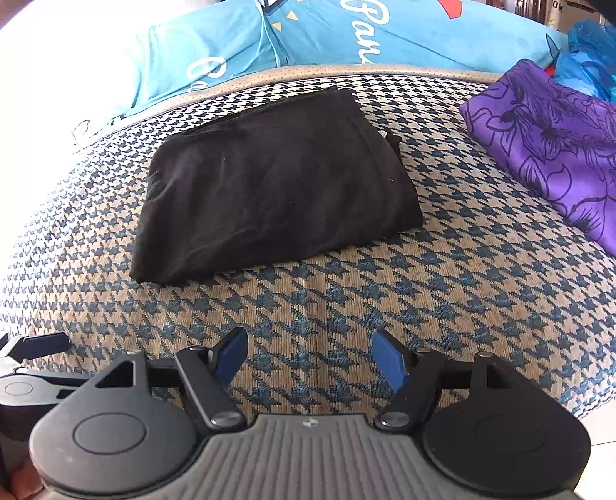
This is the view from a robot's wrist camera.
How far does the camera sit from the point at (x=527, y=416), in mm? 45
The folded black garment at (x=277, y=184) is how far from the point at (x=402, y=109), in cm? 21.1
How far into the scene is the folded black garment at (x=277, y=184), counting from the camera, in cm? 23.3
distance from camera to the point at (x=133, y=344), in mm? 182
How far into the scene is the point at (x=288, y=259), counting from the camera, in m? 0.209
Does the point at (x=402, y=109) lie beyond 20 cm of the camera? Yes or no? Yes.
